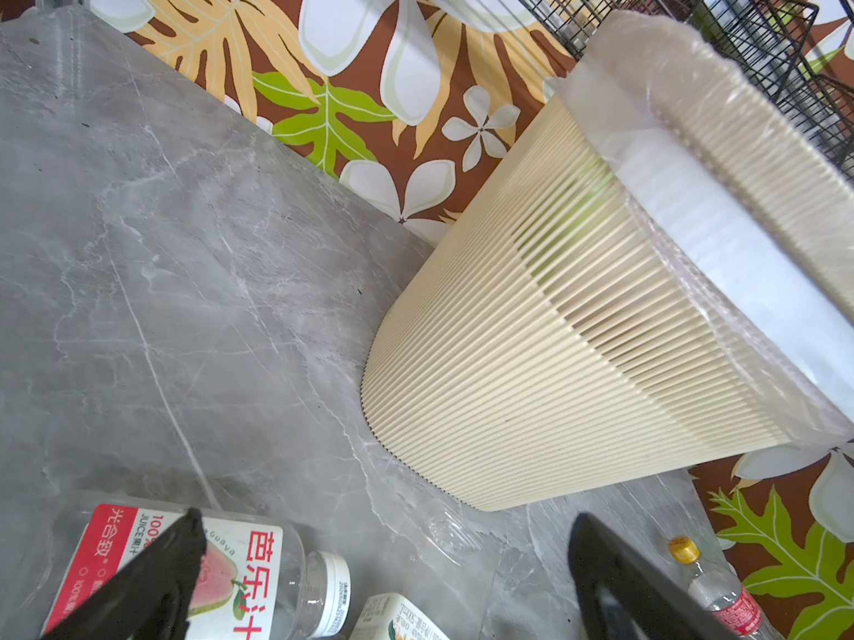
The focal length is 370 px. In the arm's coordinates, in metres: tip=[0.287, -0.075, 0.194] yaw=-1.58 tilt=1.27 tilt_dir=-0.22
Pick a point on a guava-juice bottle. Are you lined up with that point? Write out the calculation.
Guava-juice bottle: at (252, 569)
Where the gripper would land if it went straight down: (223, 606)
Offset right in the picture ~ 0.010 m
Offset up in the picture ~ 0.015 m
Picture right, in the arm's axes = (cos(yaw), sin(yaw)) = (cos(-1.58), sin(-1.58)) = (-0.009, -1.000)
Picture up, in the arm's axes = (-sin(yaw), cos(yaw)) = (1.000, -0.009)
Move = offset right * picture right + offset up * picture up = 0.010 * (-0.009, -1.000) + 0.015 * (1.000, -0.009) = (0.015, -0.010) m
Goal = tip + move = (0.287, -0.075) + (0.015, -0.010) = (0.302, -0.085) m
Length of the move = sqrt(0.015**2 + (-0.010)**2) = 0.018 m
Lined up (within 0.02 m)? 0.018 < 0.02, so yes
